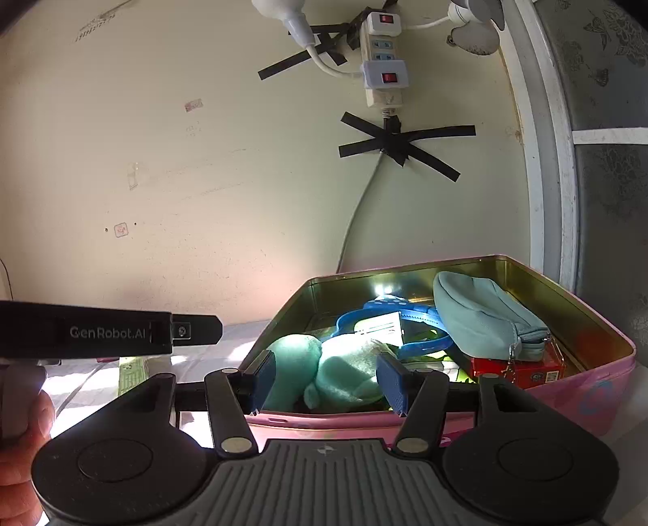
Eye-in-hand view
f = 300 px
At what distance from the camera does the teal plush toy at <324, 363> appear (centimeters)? 21.4 cm
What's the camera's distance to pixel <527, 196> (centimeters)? 44.7 cm
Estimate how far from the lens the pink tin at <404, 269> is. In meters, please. 0.430 m
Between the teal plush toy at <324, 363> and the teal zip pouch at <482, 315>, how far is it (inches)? 5.2 in
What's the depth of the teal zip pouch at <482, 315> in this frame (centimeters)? 21.8 cm
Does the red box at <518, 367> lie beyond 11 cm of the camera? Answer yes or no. yes
